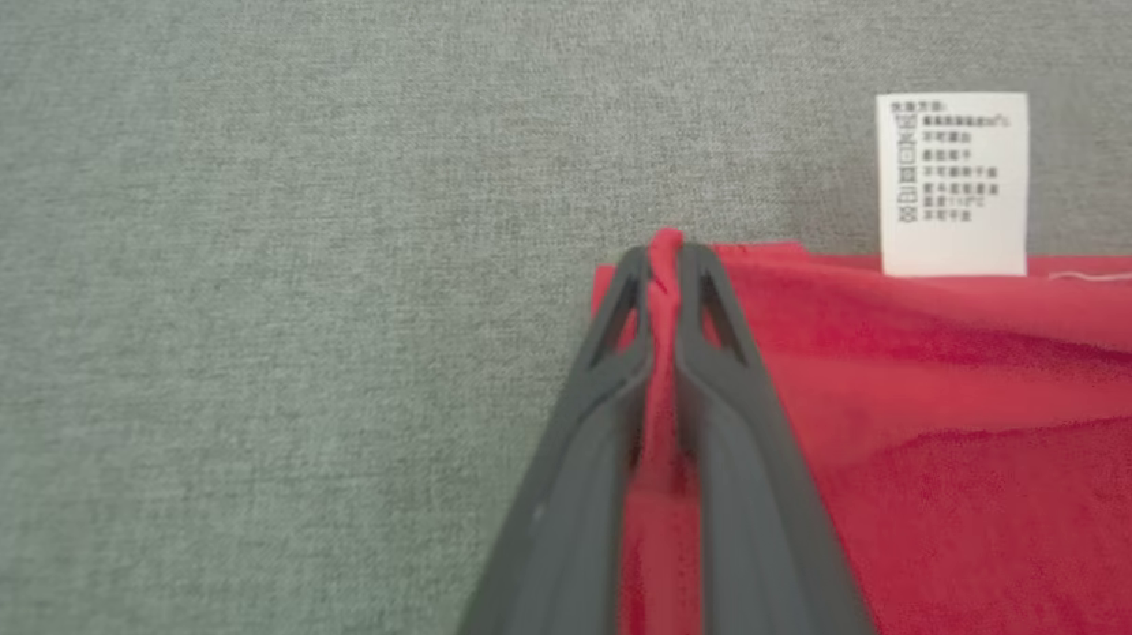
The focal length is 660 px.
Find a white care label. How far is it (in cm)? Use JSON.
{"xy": [956, 149], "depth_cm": 12.2}
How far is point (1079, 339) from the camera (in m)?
0.137
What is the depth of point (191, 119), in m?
0.154
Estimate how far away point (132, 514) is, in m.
0.115
